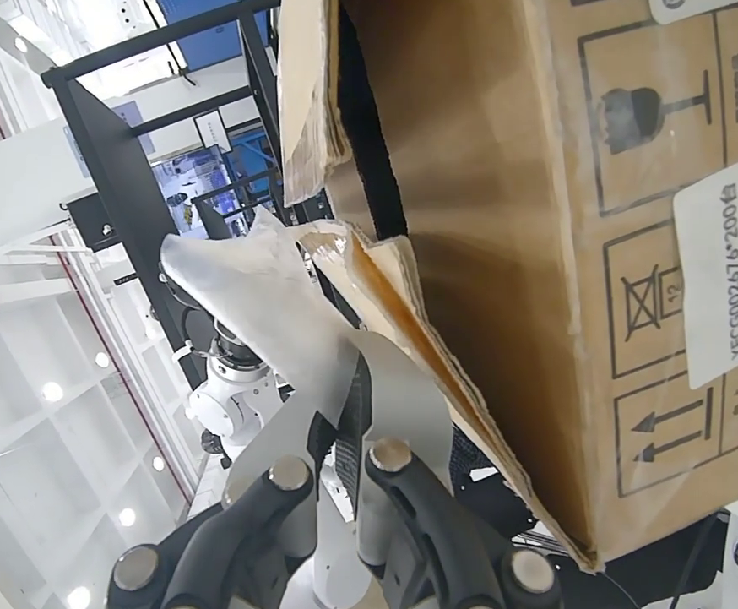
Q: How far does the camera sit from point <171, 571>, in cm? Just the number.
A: 6.5
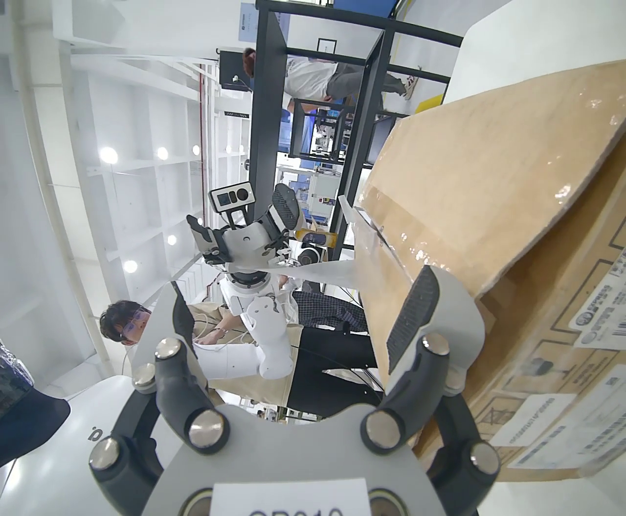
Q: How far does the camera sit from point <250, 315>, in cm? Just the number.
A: 43.7
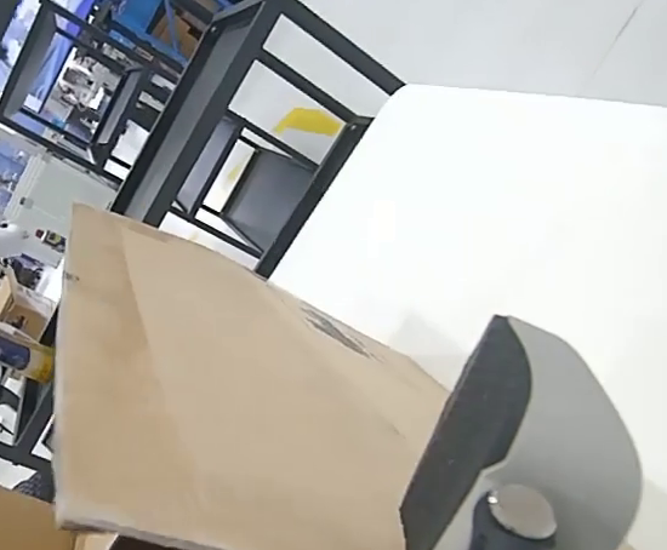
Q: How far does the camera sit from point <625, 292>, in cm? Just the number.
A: 35.0
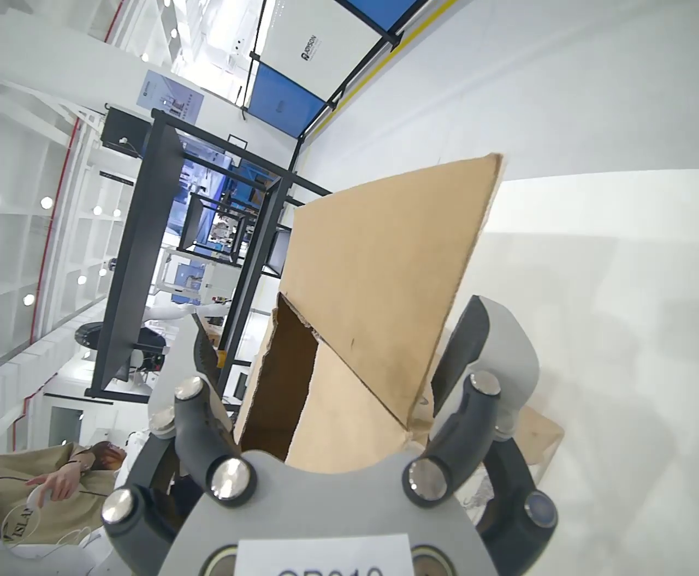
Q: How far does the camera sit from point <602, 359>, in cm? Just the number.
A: 17.3
